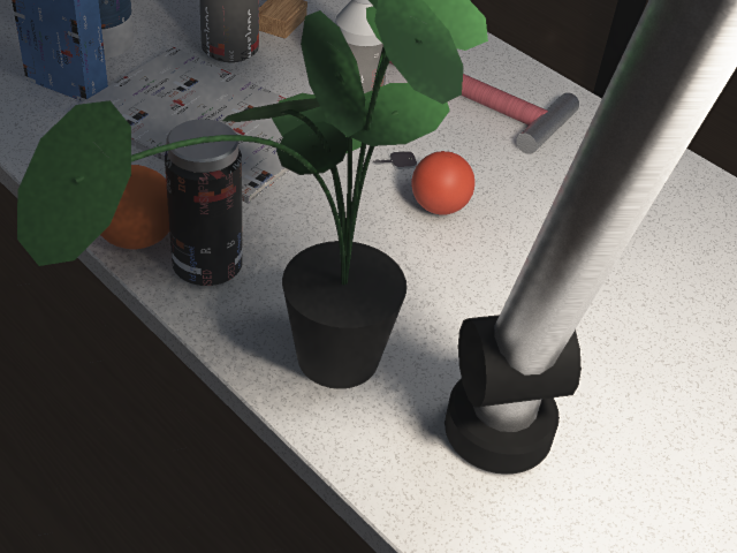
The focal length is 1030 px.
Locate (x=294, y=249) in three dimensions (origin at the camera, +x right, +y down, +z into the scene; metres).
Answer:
(-0.075, -0.027, 1.043)

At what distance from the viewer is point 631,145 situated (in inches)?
22.26

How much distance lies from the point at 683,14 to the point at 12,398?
1.697 metres

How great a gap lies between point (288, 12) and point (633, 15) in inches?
48.38

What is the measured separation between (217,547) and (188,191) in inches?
39.07

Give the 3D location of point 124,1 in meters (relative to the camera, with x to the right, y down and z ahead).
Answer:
(-0.291, -0.328, 1.239)

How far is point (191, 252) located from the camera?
960 mm

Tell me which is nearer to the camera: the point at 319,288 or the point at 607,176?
the point at 607,176

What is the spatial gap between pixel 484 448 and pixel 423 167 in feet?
1.115

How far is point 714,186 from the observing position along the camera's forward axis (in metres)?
1.176

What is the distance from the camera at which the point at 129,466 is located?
1.848 m

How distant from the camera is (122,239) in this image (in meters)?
0.985

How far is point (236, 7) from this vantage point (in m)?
1.223

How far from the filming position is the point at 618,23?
92.12 inches

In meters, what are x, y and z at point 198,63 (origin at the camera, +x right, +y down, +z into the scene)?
(-0.206, -0.258, 1.256)

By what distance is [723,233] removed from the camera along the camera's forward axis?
1.116m

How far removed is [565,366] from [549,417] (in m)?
0.081

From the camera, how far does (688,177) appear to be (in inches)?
46.58

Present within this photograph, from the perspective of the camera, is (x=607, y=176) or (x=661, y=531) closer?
(x=607, y=176)

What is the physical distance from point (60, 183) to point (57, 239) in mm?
32
